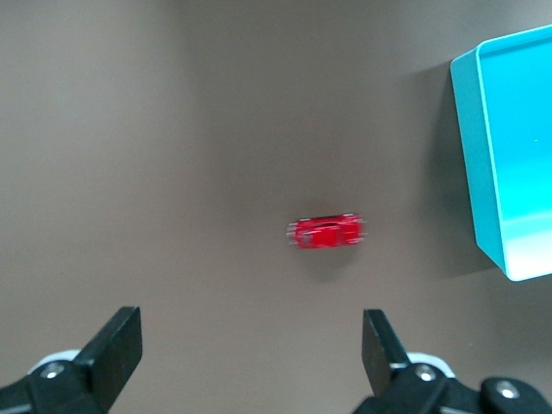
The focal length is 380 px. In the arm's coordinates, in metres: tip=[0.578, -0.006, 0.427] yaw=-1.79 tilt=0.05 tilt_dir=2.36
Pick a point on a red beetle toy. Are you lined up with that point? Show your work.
Red beetle toy: at (338, 230)
Going straight down, the gripper lands at: (277, 176)
Gap right in the picture ≈ 0.089 m
Gap up in the picture ≈ -0.076 m
Picture right, in the arm's axes = (cos(yaw), sin(yaw)) = (cos(-1.79), sin(-1.79)) = (-0.217, -0.976)
Picture up, in the arm's axes = (-sin(yaw), cos(yaw)) = (0.976, -0.217)
Move = gap right · picture right + gap up · picture up = 0.089 · (-0.217, -0.976) + (-0.076) · (0.976, -0.217) = (-0.093, -0.070) m
New position = tip + move = (0.578, -0.006) + (-0.093, -0.070) = (0.485, -0.076) m
Length of the move = √((-0.093)² + (-0.070)²) = 0.116 m
Lined up (within 0.02 m)? 0.116 ≥ 0.02, so no
